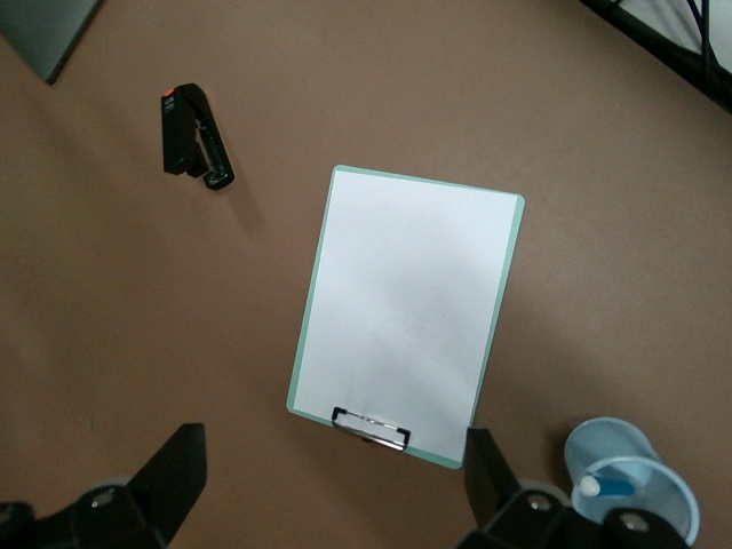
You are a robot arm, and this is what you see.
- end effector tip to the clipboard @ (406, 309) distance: 34.5 cm
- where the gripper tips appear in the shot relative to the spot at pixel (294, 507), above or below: above
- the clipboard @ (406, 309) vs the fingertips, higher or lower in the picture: higher
